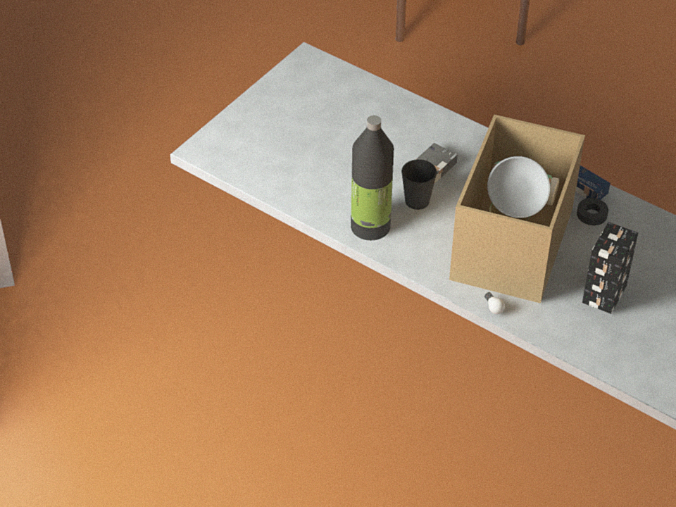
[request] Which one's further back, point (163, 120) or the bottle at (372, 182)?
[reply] point (163, 120)
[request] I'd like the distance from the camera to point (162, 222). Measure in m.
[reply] 4.19
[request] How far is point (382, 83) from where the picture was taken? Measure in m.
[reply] 3.66
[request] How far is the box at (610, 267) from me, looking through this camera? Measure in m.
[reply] 3.06
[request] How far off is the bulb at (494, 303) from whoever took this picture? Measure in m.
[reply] 3.12
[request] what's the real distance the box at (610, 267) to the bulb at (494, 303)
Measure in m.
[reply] 0.25
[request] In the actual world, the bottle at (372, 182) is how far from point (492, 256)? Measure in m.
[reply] 0.30
